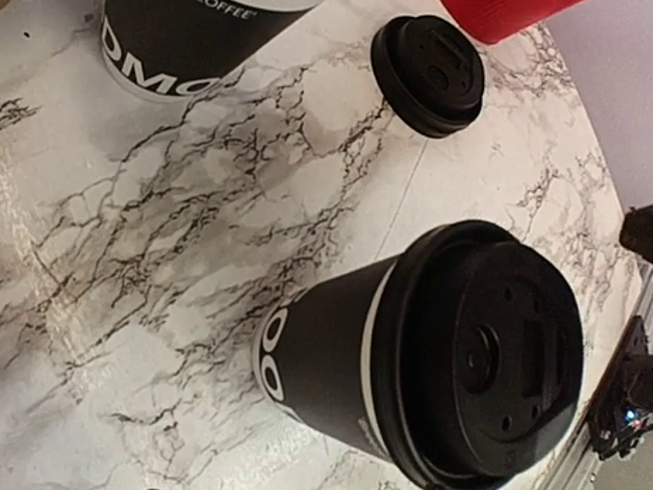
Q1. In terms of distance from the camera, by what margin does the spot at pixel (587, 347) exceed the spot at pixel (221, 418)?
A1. ~21.4 cm

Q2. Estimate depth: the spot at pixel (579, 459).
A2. ~38.7 cm

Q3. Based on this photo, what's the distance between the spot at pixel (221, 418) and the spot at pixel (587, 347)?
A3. ~37.2 cm

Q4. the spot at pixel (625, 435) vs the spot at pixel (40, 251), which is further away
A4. the spot at pixel (625, 435)

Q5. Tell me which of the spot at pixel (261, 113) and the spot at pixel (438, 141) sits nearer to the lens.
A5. the spot at pixel (261, 113)

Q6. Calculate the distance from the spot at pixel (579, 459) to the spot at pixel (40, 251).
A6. ~47.2 cm

